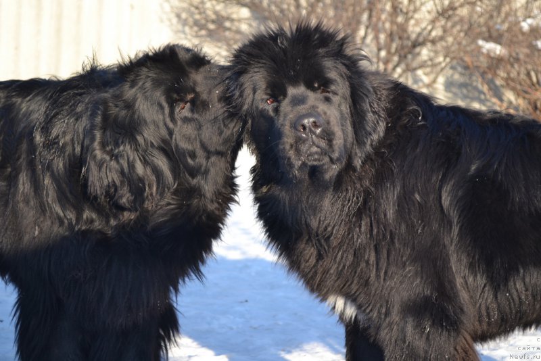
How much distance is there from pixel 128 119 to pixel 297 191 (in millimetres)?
1013

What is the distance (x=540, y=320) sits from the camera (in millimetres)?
3135

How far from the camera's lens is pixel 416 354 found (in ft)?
9.75

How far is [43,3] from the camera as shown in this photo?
928 centimetres

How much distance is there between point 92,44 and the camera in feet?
31.4

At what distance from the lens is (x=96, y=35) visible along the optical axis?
9781 millimetres

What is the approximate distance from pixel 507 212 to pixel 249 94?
4.75ft

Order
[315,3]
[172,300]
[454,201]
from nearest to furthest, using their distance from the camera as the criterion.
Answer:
1. [454,201]
2. [172,300]
3. [315,3]

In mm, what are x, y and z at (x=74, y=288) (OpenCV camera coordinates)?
(-1070, 590, 3318)

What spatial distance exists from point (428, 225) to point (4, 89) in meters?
2.65

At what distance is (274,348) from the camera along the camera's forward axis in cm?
426

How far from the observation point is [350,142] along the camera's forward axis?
3148mm

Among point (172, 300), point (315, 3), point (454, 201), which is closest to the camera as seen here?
point (454, 201)

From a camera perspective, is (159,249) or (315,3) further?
(315,3)

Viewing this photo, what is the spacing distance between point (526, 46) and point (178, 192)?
25.1 feet

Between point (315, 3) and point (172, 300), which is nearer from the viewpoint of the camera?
point (172, 300)

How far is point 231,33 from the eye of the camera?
11.0 meters

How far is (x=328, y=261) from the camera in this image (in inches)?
126

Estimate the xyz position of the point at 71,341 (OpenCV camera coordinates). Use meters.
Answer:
(-1.11, 0.90, 3.39)

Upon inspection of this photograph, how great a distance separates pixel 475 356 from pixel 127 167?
81.3 inches

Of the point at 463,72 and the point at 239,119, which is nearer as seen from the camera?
the point at 239,119

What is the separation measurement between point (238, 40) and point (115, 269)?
26.3 ft

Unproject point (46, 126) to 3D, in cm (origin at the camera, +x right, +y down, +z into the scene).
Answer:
(-127, -31, 345)
